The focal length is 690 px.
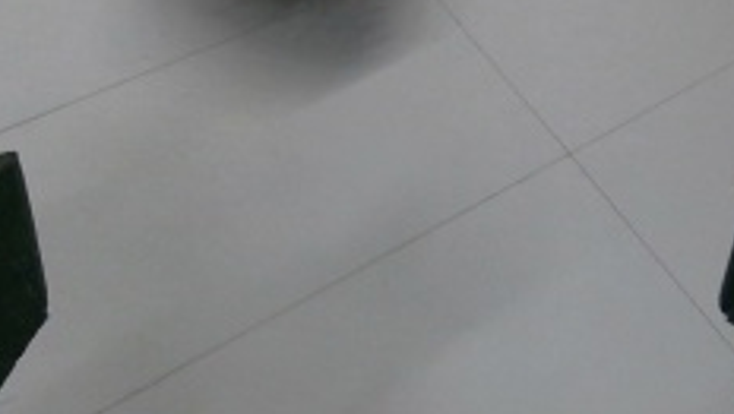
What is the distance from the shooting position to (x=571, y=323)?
0.197 meters

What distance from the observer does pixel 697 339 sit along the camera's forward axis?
0.200 metres

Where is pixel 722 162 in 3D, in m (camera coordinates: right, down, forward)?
(0.117, -0.014, 0.231)

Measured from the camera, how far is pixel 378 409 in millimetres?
177

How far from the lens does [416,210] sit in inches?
8.17

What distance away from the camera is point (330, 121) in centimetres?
21.9

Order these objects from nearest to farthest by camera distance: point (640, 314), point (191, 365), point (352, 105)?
point (191, 365) → point (640, 314) → point (352, 105)

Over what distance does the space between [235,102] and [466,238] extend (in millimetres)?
84

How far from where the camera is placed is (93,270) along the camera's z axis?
0.184 m

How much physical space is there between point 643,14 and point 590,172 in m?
0.075

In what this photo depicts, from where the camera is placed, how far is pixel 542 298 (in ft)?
0.655

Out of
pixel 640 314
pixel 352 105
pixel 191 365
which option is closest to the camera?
pixel 191 365

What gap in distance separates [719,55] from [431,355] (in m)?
0.159

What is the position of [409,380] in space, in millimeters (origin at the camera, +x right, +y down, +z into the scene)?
(11, 47, 182)

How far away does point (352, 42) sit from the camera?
9.28 inches

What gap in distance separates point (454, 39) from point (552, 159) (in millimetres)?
55

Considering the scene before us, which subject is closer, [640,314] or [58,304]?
[58,304]

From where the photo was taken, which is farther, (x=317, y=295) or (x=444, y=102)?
(x=444, y=102)

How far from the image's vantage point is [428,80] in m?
0.232

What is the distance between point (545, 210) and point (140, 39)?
141mm

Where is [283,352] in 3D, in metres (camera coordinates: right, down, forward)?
(-0.023, 0.039, 0.181)

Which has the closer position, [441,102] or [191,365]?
[191,365]

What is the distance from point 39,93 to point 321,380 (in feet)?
0.409
